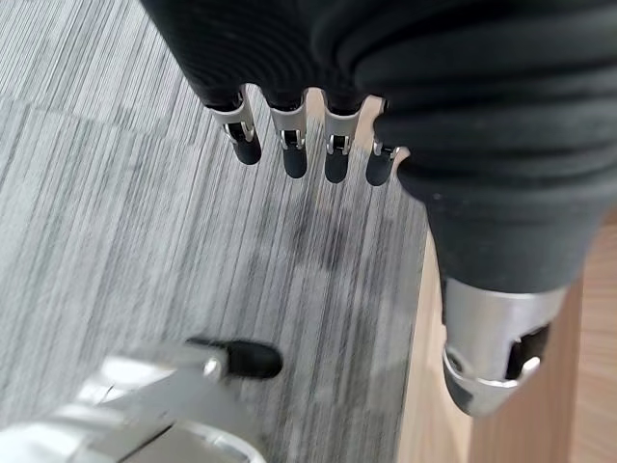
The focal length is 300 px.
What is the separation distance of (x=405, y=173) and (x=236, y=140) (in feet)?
0.397

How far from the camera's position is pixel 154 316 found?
0.565 meters

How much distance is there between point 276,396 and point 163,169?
1.641 ft

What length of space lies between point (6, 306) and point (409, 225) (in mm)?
784

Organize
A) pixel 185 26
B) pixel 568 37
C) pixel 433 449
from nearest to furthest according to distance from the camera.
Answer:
pixel 568 37 → pixel 185 26 → pixel 433 449

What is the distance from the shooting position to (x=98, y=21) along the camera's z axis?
2.012ft

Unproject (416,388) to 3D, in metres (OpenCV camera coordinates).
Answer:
(0.201, 0.274, 0.589)

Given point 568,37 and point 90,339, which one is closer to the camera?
point 568,37

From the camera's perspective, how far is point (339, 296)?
629 mm

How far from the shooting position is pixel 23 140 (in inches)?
22.08

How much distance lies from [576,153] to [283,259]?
584 mm

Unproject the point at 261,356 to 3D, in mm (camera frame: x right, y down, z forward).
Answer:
(-102, 209, 581)

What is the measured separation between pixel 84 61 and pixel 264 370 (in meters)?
0.711

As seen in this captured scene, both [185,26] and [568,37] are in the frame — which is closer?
[568,37]

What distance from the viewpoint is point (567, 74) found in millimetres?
41

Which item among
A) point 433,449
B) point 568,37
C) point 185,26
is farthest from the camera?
point 433,449

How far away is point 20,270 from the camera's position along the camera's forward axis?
53.4 cm

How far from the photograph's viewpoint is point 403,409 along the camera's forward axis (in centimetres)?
62.1

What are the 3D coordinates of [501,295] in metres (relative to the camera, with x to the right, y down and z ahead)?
(0.037, 0.009, 0.060)

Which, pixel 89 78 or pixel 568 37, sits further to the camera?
pixel 89 78

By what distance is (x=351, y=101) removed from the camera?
122 millimetres

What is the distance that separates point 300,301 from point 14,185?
0.570 metres

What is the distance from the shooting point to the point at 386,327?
637 mm
